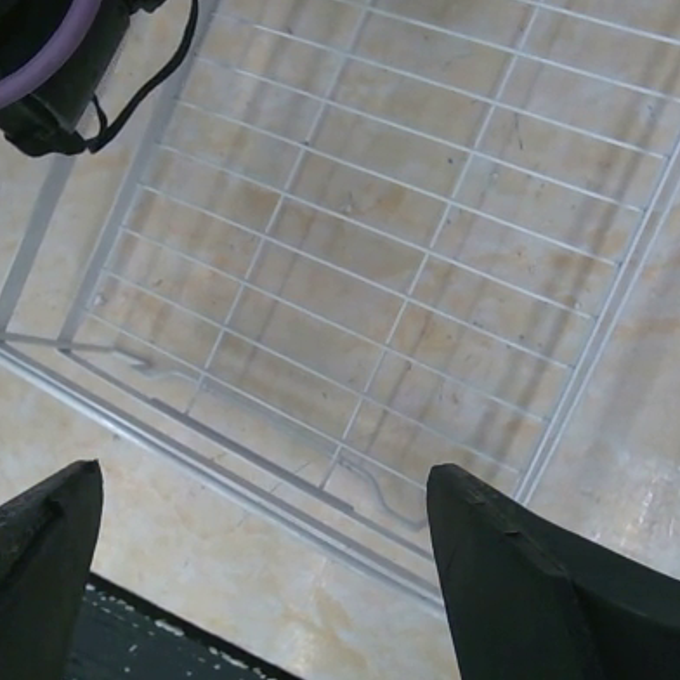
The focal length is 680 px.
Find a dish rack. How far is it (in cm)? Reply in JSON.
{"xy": [406, 174], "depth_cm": 38.9}
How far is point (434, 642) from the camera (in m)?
0.366
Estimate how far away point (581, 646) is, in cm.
7.4
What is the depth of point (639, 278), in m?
0.348
